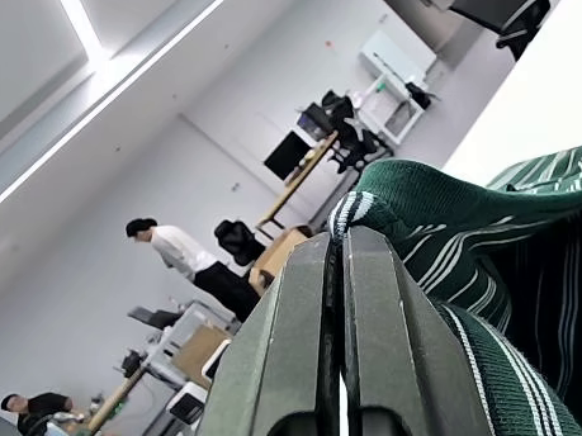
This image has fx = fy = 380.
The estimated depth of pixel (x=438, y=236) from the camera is 5 in.
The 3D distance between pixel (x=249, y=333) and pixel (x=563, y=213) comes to 7 in.
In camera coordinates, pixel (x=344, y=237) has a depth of 3 in.
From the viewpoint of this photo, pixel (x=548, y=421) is 3 in away.
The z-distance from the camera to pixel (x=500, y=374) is 4 in.
